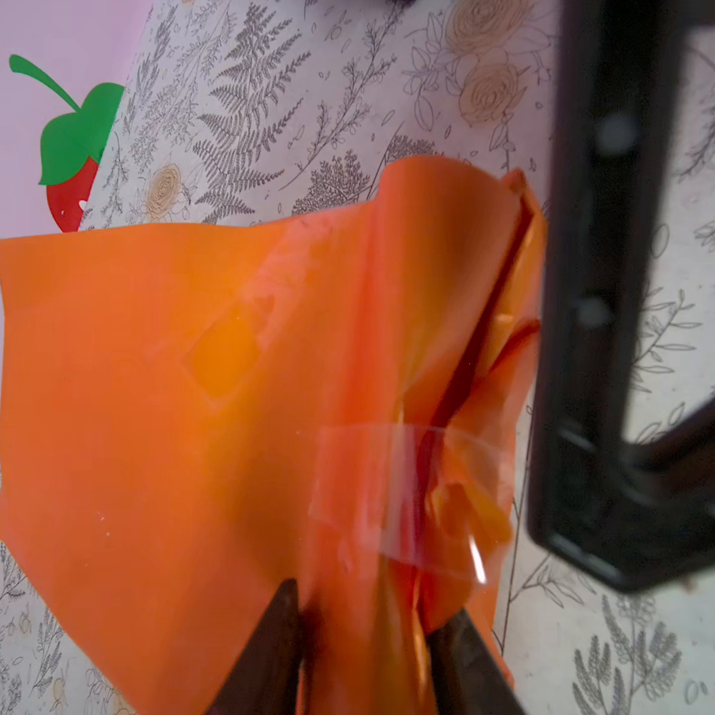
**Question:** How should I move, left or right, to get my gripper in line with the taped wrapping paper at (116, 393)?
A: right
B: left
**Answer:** B

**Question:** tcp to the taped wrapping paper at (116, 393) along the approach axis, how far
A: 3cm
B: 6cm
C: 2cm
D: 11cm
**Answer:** B

